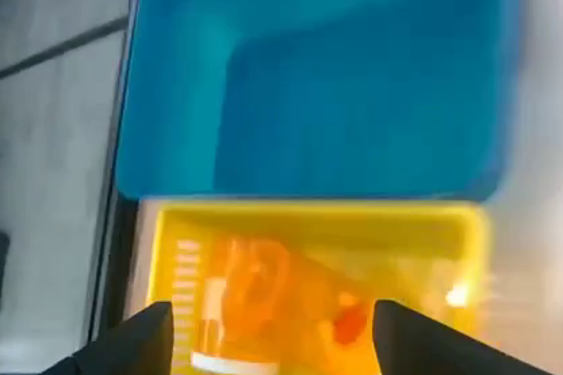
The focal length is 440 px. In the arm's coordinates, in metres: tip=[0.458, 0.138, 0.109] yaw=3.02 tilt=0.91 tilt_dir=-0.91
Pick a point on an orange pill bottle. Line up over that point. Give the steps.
Orange pill bottle: pixel (257, 299)
Where the gripper would land: (433, 332)
Error right in the picture ≈ -0.065 m
Error up in the picture ≈ 0.016 m
Picture right, in the arm's axes = (cos(yaw), sin(yaw)) = (cos(3.02), sin(3.02)) = (-0.993, 0.121)
Picture up, in the arm's axes = (-sin(yaw), cos(yaw)) = (-0.121, -0.993)
Move = error right · picture right + error up · picture up = -0.065 · (-0.993, 0.121) + 0.016 · (-0.121, -0.993) = (0.063, -0.024) m
Goal = tip + move = (0.458, 0.138) + (0.063, -0.024) = (0.521, 0.114) m
Distance to move = √(0.063² + (-0.024)²) = 0.067 m
Lined up to begin with (within 0.02 m)? 0.067 ≥ 0.02, so no
